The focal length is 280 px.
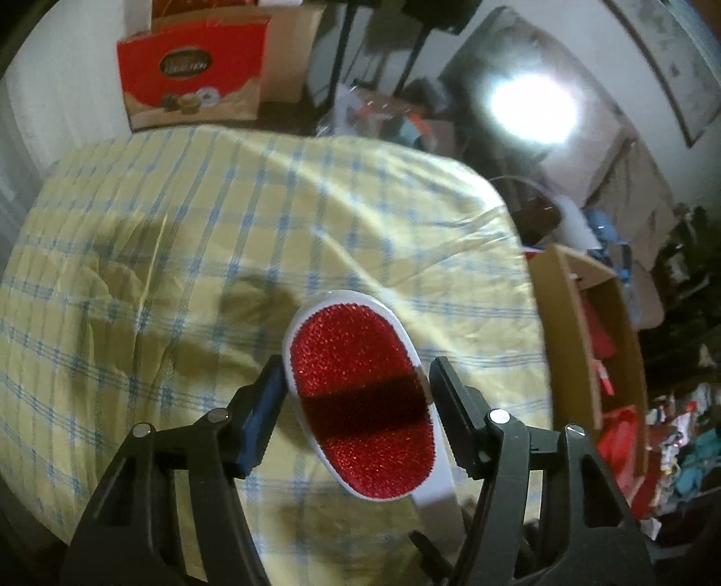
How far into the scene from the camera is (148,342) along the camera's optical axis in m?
0.146

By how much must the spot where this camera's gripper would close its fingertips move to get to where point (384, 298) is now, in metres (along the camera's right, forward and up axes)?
(0.019, 0.074, 0.028)

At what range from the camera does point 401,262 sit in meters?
0.226

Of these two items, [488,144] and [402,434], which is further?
[488,144]

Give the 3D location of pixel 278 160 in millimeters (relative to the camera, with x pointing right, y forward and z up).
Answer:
(-73, 227, 118)

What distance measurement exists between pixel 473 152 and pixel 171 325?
71.7 centimetres

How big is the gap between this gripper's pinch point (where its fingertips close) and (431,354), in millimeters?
84

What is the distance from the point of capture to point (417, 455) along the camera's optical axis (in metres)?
0.105

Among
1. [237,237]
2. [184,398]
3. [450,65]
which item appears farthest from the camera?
[450,65]

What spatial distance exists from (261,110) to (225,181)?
468 millimetres

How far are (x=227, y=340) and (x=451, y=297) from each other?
0.590ft

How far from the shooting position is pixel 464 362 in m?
0.198

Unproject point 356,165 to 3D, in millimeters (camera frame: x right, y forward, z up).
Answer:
(-2, 261, 126)

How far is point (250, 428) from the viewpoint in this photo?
7.2 centimetres

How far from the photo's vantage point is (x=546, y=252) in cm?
29.2

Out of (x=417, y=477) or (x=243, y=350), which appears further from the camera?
(x=243, y=350)

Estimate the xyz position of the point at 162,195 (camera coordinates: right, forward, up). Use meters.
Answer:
(-0.171, 0.188, 0.082)

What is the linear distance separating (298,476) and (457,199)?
30.0 cm

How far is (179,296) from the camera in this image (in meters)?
0.165

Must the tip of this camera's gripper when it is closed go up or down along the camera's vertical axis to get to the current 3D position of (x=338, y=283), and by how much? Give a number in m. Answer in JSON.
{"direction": "up", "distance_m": 0.040}

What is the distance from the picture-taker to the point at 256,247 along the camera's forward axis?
7.76 inches

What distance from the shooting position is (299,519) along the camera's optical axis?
0.128 meters

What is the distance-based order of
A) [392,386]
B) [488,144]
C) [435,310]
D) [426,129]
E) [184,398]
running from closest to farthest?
1. [392,386]
2. [184,398]
3. [435,310]
4. [488,144]
5. [426,129]

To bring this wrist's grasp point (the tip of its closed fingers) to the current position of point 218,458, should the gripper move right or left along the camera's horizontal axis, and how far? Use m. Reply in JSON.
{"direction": "left", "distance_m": 0.037}

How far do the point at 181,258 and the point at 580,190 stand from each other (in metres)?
1.199

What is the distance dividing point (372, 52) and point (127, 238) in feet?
3.328

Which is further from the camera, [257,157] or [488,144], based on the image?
[488,144]
